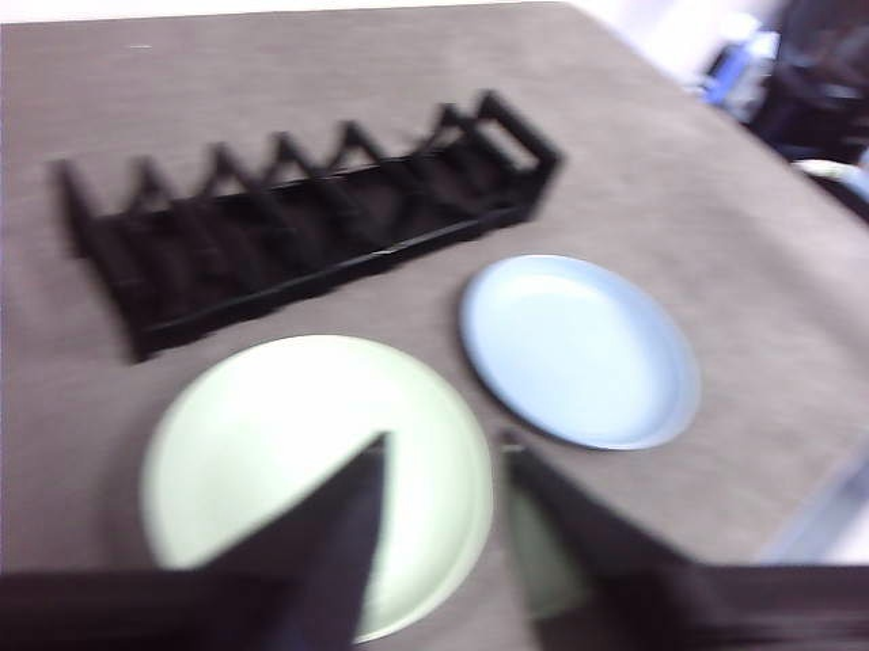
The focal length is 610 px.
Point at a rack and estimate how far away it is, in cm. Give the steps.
Position in the image: (306, 217)
Edges: (87, 263), (548, 189)
Apparent size = √((548 − 87)² + (263 − 189)²) = 467 px
Physical size ≈ 40.0 cm
Depth = focal length × physical size ÷ apparent size = 610 × 40.0 ÷ 467 = 52.2 cm
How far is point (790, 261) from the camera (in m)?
0.72
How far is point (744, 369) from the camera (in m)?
0.57
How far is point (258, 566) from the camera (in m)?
0.08
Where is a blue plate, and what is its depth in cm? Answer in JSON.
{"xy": [580, 347], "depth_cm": 53.2}
